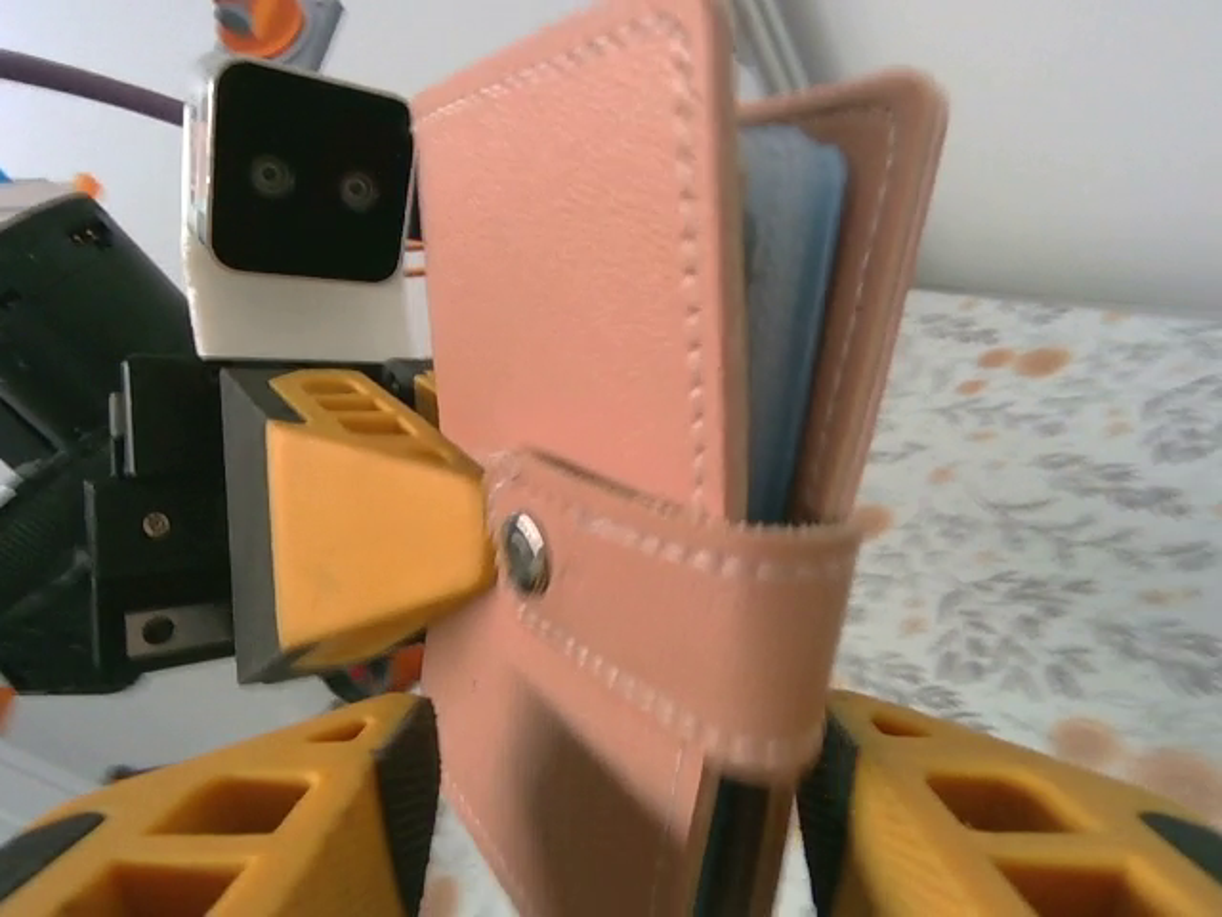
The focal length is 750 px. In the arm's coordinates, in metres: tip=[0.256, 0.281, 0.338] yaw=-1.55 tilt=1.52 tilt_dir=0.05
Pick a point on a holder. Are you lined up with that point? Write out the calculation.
Holder: at (573, 304)
Where the gripper would land, going straight down: (617, 731)
Offset right in the image ≈ 0.020 m (measured in the arm's xy plane; from this camera angle, the point appears left of the landing spot)
Offset up in the image ≈ 0.014 m
Image right, in the arm's axes = (cos(yaw), sin(yaw)) = (cos(-1.55), sin(-1.55)) = (0.021, -1.000)
Image up, in the arm's axes = (-sin(yaw), cos(yaw)) = (1.000, 0.021)
Move = offset right × image right + offset up × image up = 0.020 × (0.021, -1.000) + 0.014 × (1.000, 0.021) = (0.014, -0.020) m
New position = tip + move = (0.256, 0.281) + (0.014, -0.020) = (0.270, 0.261) m
Distance to move = √(0.014² + (-0.020)²) = 0.024 m
Lined up (within 0.02 m)? 0.024 ≥ 0.02, so no
